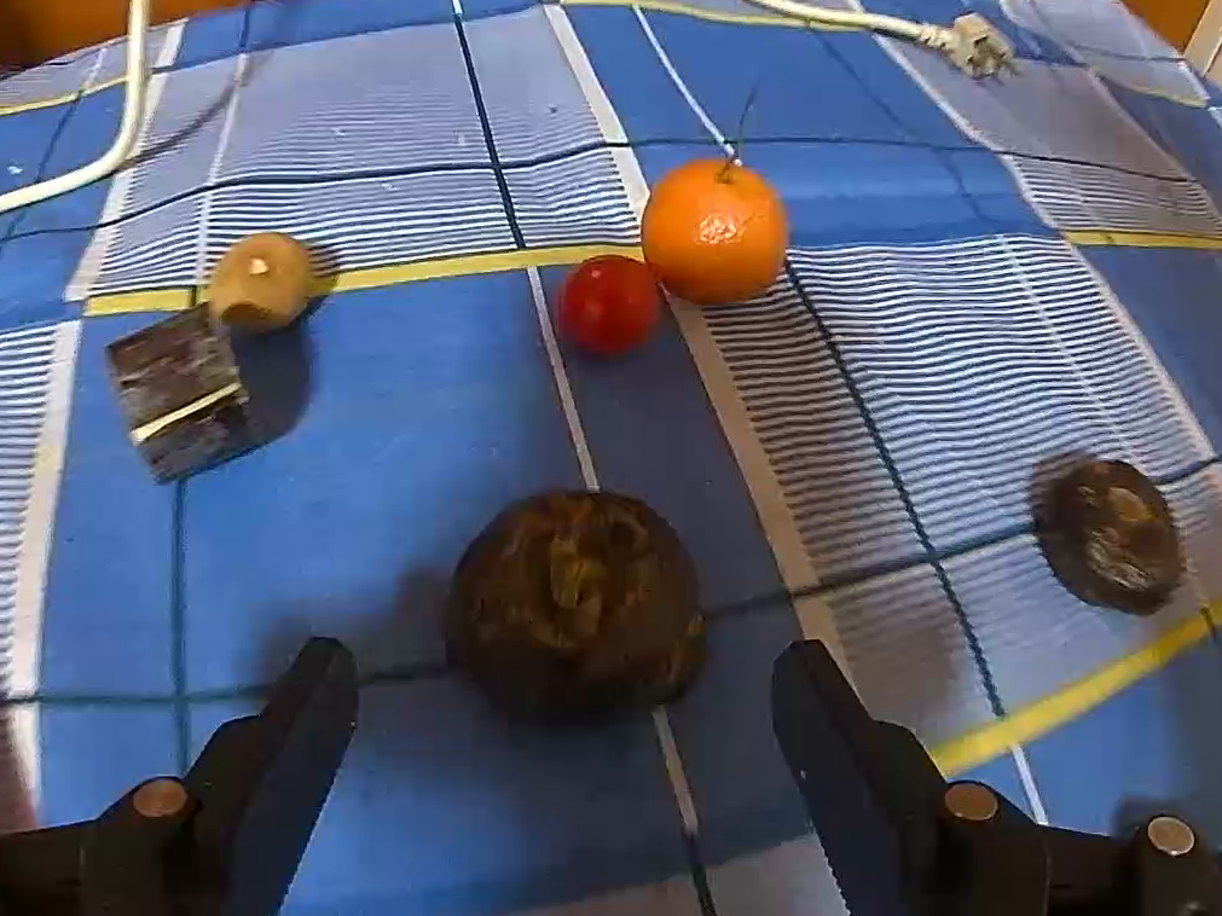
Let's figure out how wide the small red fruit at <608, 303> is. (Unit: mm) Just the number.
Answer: 26
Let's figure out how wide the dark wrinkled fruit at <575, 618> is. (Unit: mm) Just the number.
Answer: 47
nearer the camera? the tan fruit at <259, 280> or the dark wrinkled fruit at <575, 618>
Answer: dark wrinkled fruit
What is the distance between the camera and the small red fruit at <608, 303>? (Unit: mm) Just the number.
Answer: 174
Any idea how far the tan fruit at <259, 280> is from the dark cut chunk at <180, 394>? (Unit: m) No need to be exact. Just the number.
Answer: 0.04
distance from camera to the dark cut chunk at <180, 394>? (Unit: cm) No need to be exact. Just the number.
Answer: 14
